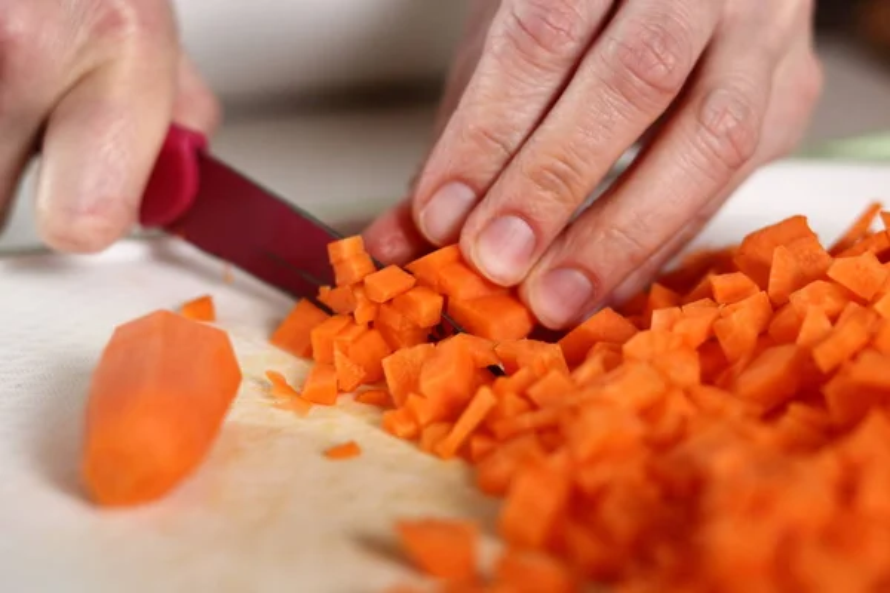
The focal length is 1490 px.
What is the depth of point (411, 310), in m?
0.321
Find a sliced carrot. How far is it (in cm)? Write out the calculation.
Location: (155, 406)
Opposite edges: (106, 504), (196, 322)
Span in pixels = sqrt((196 - 106)^2 + (504 - 322)^2) = 203 px
Physical span ≈ 3.9 cm
Depth = focal length * physical span / span in pixels = 1490 * 3.9 / 203 = 28.6 cm
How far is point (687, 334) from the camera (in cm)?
30.1
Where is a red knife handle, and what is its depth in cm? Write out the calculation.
Location: (172, 178)
Opposite edges: (155, 226), (190, 131)
Span in pixels = sqrt((190 - 155)^2 + (226 - 131)^2) = 101 px
Physical span ≈ 2.4 cm
Depth = focal length * physical span / span in pixels = 1490 * 2.4 / 101 = 35.4 cm
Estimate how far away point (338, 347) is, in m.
0.323
